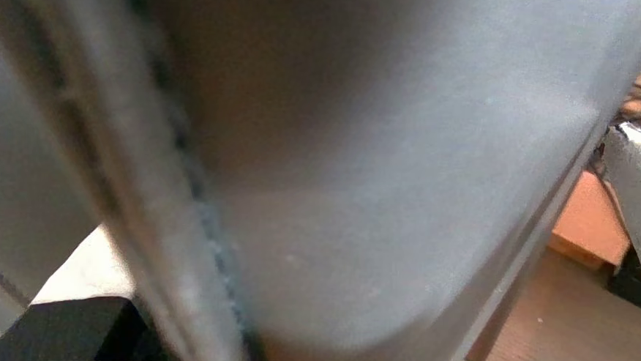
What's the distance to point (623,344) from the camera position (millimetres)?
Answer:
812 mm
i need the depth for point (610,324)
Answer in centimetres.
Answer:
83.9 cm
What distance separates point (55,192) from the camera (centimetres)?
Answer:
99.5 cm
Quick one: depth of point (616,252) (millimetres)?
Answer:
722 mm
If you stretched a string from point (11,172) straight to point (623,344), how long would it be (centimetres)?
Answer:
124.0 cm
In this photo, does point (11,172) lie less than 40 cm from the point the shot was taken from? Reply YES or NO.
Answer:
NO
